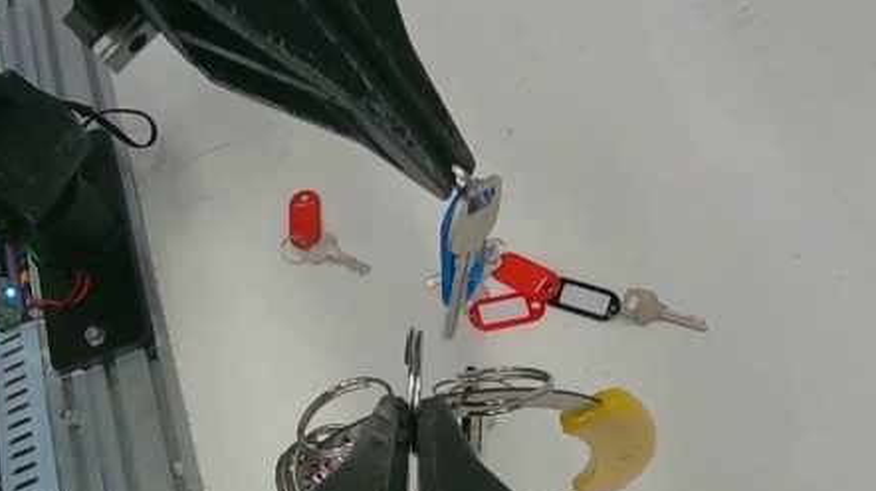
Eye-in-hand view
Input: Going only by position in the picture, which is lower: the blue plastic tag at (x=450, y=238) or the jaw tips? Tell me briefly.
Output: In the picture, the jaw tips appear lower than the blue plastic tag at (x=450, y=238).
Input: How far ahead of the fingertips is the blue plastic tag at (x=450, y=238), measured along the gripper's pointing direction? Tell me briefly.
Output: Looks like 0.076 metres.
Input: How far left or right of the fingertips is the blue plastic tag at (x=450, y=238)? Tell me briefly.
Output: I'd say 0.009 metres right.
